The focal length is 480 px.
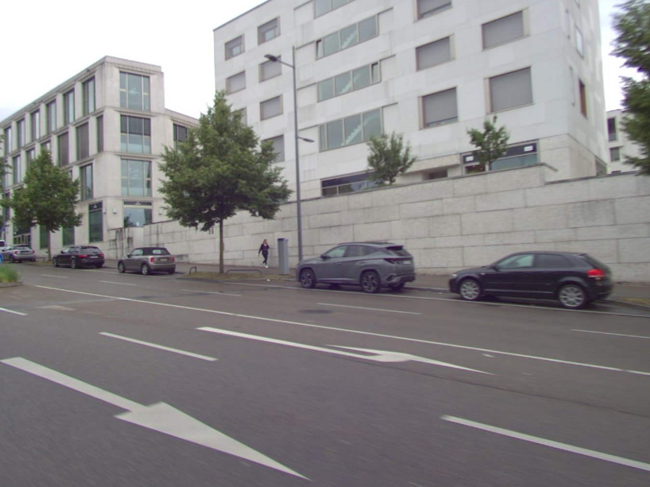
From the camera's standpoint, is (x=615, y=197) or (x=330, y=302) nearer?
(x=330, y=302)

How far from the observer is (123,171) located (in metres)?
43.9

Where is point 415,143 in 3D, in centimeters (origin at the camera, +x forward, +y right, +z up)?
(2850, 525, 570)

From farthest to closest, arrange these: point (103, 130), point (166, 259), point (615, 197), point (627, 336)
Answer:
point (103, 130)
point (166, 259)
point (615, 197)
point (627, 336)

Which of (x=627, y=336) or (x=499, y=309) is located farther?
(x=499, y=309)

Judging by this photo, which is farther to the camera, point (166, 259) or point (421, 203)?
point (166, 259)

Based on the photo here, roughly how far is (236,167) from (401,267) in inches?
347

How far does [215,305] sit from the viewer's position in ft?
40.0

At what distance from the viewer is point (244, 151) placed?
72.7 feet

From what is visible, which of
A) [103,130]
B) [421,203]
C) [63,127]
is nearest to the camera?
[421,203]

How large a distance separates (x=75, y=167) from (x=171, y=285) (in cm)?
3251

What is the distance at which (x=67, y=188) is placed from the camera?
3397 centimetres

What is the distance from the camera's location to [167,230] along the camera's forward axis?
35485mm

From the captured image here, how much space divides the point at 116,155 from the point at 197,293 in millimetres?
31027

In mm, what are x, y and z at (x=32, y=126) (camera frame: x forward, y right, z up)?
(52496, -33300, 12991)

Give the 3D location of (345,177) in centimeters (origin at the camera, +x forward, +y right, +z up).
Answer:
(3161, 131, 420)

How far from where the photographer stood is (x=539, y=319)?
10.7 metres

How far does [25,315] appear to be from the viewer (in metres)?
9.95

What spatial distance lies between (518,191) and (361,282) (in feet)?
28.4

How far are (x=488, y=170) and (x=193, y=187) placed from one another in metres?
15.4

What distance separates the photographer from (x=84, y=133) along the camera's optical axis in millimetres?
44432

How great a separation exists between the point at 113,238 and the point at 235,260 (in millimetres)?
15744

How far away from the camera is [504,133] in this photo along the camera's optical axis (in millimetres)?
21912
